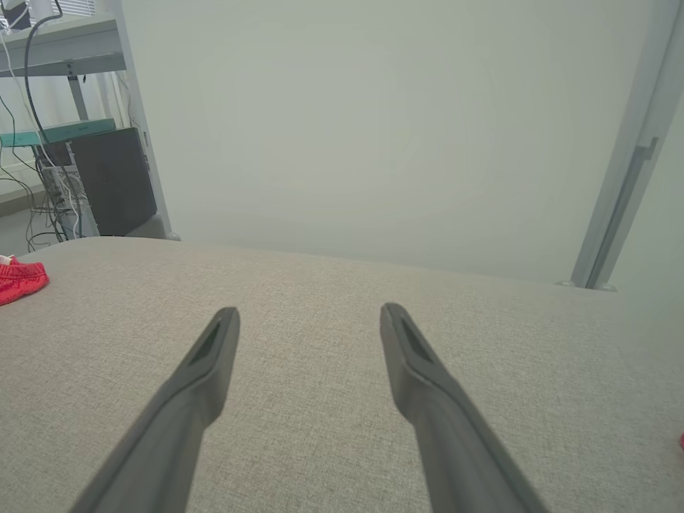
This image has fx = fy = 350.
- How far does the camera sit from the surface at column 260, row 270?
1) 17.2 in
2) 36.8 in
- 1
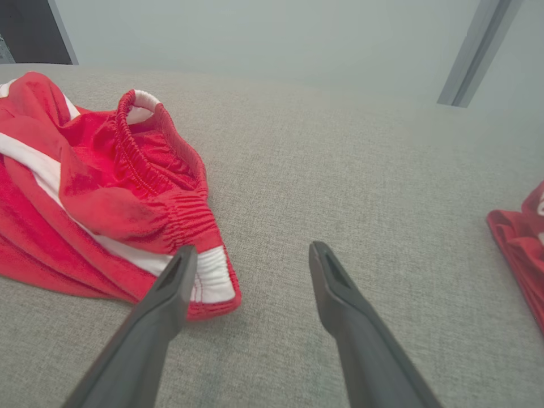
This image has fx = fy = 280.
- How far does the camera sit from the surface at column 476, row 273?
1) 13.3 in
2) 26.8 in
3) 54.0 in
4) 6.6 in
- 4
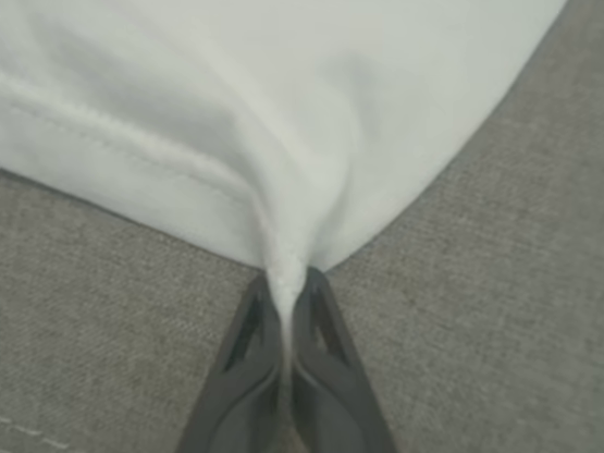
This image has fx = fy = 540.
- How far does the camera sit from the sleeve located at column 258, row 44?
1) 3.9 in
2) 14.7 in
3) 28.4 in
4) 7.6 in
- 1
